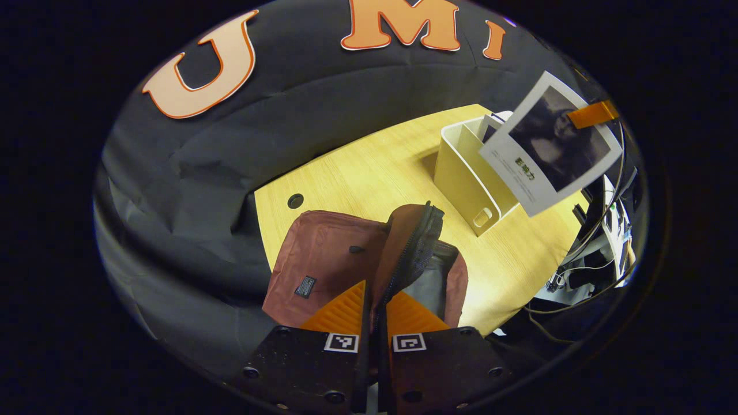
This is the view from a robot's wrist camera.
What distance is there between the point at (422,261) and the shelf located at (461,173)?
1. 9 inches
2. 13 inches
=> 2
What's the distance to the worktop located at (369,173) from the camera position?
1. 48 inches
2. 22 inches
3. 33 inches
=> 2
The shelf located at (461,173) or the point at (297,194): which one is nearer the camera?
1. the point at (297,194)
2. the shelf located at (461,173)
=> 2
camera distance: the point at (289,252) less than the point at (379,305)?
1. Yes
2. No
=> 2
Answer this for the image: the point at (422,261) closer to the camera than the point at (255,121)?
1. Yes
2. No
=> 1
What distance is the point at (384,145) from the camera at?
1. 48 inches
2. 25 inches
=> 2
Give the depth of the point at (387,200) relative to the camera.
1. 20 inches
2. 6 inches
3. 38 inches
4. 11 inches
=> 1
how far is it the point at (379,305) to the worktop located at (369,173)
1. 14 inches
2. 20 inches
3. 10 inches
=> 2
